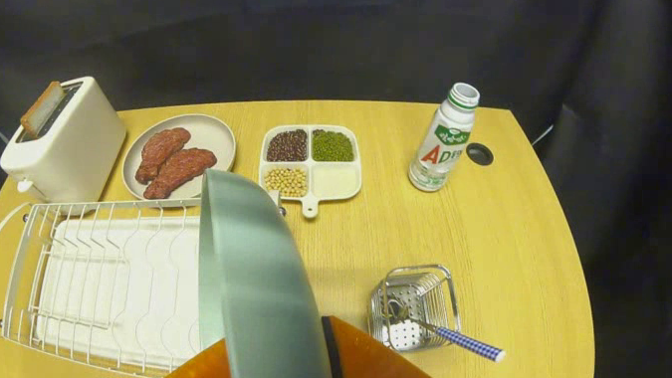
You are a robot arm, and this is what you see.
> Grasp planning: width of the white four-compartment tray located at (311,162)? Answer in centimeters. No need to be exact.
16 cm.
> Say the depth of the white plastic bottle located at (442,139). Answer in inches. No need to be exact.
15 in.
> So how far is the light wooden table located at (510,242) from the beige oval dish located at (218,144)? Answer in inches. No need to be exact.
20 in.
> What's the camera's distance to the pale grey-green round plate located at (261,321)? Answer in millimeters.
80 mm.
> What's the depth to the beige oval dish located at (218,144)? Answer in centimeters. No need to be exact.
53 cm.
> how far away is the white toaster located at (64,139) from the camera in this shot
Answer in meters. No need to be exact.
0.37 m.
